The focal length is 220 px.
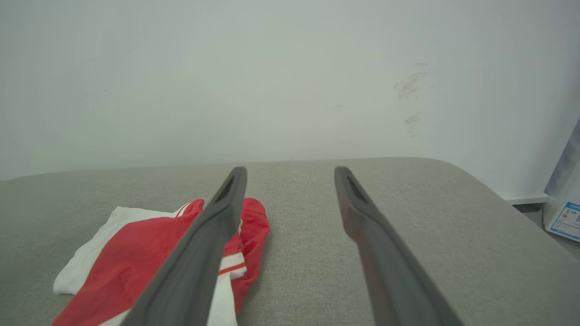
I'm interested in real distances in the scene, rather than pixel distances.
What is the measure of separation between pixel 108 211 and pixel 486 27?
88.8cm

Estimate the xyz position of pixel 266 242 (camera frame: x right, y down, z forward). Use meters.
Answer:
(-0.027, 0.098, 0.264)

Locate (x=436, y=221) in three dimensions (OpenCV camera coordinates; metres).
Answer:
(0.196, 0.080, 0.287)

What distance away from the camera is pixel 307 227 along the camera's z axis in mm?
283

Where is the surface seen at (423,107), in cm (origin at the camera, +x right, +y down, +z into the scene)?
(37.3, -14.7, 60.3)

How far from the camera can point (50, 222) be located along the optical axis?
322 mm

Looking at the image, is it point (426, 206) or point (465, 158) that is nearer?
point (426, 206)

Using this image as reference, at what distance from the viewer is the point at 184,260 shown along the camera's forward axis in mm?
63

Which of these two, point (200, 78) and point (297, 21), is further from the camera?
point (200, 78)

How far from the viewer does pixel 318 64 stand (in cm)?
56.6

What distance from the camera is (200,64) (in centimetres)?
57.4

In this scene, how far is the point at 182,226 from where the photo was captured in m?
0.206

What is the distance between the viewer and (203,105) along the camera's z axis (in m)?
0.620

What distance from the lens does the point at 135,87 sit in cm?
60.5

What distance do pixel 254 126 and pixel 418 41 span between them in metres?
0.476

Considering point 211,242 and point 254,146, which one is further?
point 254,146

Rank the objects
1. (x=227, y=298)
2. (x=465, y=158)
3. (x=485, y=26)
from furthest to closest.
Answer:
1. (x=465, y=158)
2. (x=485, y=26)
3. (x=227, y=298)

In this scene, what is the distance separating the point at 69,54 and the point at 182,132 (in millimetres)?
361

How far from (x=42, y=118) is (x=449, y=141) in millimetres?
1254

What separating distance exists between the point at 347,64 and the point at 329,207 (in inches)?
16.12

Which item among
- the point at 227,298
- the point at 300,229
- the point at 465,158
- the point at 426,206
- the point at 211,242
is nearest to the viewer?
the point at 211,242

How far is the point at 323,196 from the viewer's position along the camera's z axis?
341 millimetres

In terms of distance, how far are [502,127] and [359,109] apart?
1.423 feet
